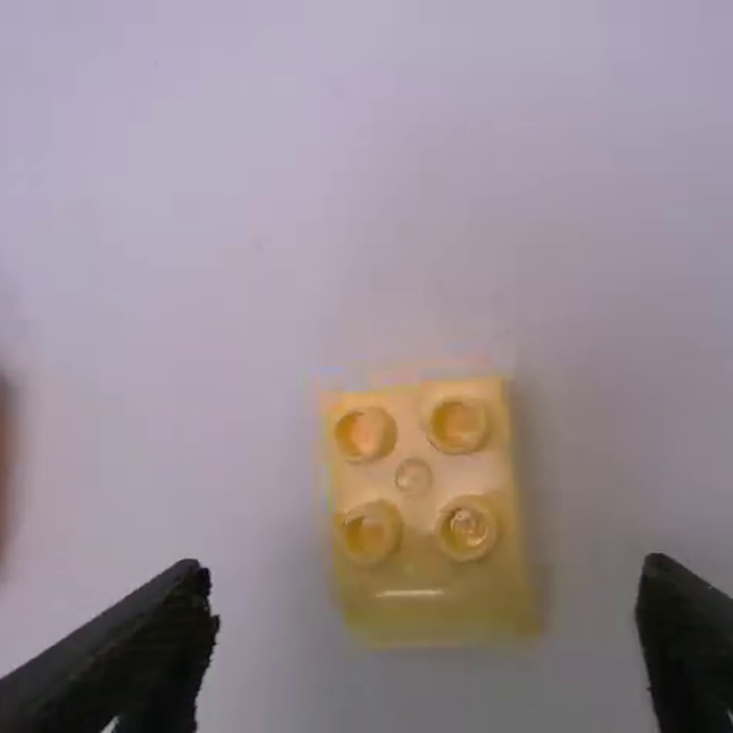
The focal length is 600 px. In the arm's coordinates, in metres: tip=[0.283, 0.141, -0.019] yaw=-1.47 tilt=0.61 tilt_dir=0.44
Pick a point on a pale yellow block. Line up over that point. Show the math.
Pale yellow block: at (422, 512)
Going straight down, the gripper lands at: (426, 591)
Gap right in the image ≈ -0.001 m
Gap up in the image ≈ 0.013 m
Image right, in the arm's axes = (cos(yaw), sin(yaw)) = (cos(-1.47), sin(-1.47)) = (0.101, -0.995)
Image up, in the arm's axes = (-sin(yaw), cos(yaw)) = (0.995, 0.101)
Move = gap right × image right + gap up × image up = -0.001 × (0.101, -0.995) + 0.013 × (0.995, 0.101) = (0.013, 0.002) m
Target = tip + move = (0.283, 0.141) + (0.013, 0.002) = (0.296, 0.143) m
Length of the move = √(0.013² + 0.002²) = 0.013 m
Lined up already (within 0.02 m)? 0.013 < 0.02, so yes
